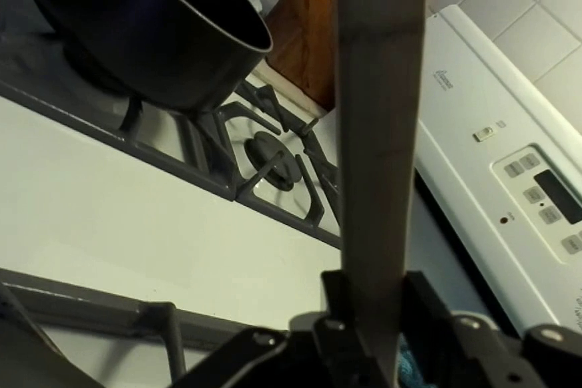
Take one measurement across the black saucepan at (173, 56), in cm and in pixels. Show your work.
Actual size ≈ 14.5 cm
Edge pixels: (69, 56), (263, 56)
Apparent size = 263 − 69 = 194 px
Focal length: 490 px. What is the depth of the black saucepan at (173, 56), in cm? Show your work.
Distance from the camera = focal length × actual size / apparent size = 490 × 14.5 / 194 = 36.6 cm
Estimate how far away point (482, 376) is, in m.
0.098
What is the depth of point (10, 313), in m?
0.206
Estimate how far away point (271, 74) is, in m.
0.755
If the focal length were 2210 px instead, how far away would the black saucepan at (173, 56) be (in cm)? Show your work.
Distance from the camera = focal length × actual size / apparent size = 2210 × 14.5 / 194 = 165.2 cm
